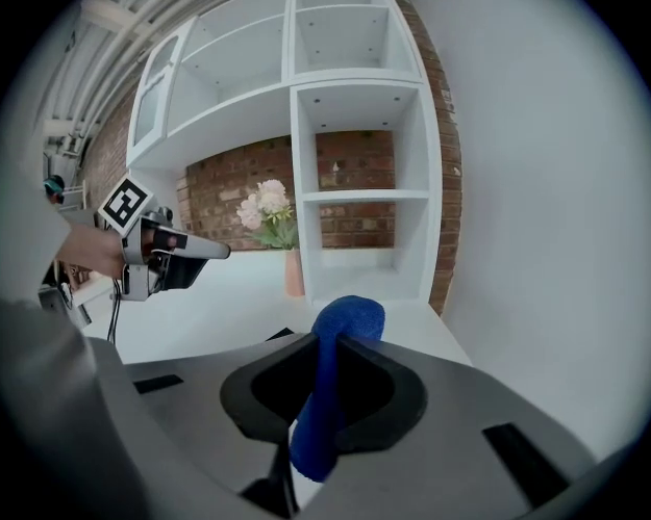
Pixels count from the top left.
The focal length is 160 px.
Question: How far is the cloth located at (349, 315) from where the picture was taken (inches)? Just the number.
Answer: 4.2

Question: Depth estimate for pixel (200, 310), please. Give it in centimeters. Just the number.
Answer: 35.1

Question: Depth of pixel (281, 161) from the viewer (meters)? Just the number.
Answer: 0.560

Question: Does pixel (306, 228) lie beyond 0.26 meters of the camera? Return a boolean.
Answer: true

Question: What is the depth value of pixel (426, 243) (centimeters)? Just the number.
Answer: 30.4

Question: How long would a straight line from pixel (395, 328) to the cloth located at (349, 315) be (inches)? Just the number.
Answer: 9.3

